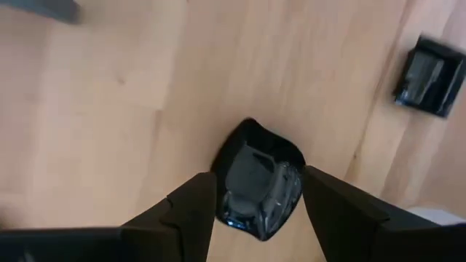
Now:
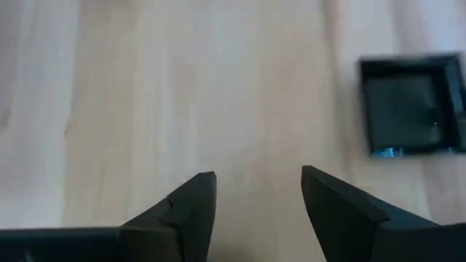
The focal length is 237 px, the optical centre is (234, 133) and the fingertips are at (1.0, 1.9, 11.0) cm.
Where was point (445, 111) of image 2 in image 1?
[441, 89]
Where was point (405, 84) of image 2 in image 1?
[432, 62]
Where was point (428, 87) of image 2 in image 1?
[440, 69]
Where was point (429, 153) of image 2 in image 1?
[418, 109]
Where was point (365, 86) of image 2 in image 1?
[413, 54]
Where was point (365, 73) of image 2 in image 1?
[417, 45]
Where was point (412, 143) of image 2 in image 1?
[413, 100]
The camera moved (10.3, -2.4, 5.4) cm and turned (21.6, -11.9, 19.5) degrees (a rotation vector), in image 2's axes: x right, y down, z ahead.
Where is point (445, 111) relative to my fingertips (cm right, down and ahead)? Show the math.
Same point in image 1: (441, 89)
Lens distortion: small
With the camera's turn undone = (441, 89) rotated by (-21.6, 11.9, -19.5) degrees = (512, 91)
Disparity in x = 512 - 445 = 67 px
Pixels from centre = 512 - 234 = 278 px
Depth = (focal length * move right - pixels from centre * move ahead) / disparity = (237 * 10.3 - 278 * 5.4) / 67 = (2441.1 - 1501.2) / 67 = 939.9 / 67 = 14.0 cm
Right of the camera: about 12.7 cm
Down from the camera: about -1.3 cm
From the fingertips = (right, down, depth) - fingertips = (12.7, -1.3, 14.0) - (1.0, 1.9, 11.0) = (11.7, -3.2, 3.0) cm
If I closed now, would that point be between the fingertips? no
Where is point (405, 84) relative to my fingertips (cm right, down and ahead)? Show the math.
Same point in image 1: (432, 62)
Lens distortion: small
With the camera's turn undone = (432, 62) rotated by (-21.6, 11.9, -19.5) degrees = (479, 71)
Disparity in x = 479 - 405 = 74 px
Pixels from centre = 479 - 234 = 245 px
Depth = (focal length * move right - pixels from centre * move ahead) / disparity = (237 * 10.3 - 245 * 5.4) / 74 = (2441.1 - 1323) / 74 = 1118.1 / 74 = 15.1 cm
Right of the camera: about 11.1 cm
Down from the camera: about -3.2 cm
From the fingertips = (right, down, depth) - fingertips = (11.1, -3.2, 15.1) - (1.0, 1.9, 11.0) = (10.1, -5.1, 4.1) cm
If I closed now, would that point be between the fingertips? no
